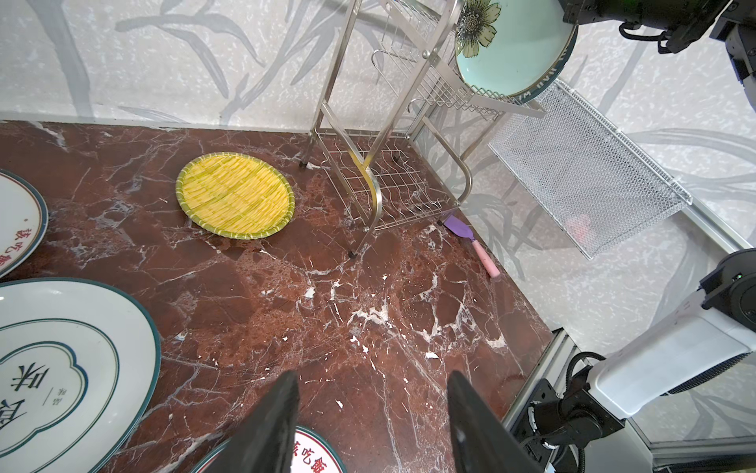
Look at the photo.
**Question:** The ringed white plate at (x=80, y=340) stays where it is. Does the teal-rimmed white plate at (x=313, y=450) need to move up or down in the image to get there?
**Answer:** up

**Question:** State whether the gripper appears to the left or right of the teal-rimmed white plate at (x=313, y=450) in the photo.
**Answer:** right

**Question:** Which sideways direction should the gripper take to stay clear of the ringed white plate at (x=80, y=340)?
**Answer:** right

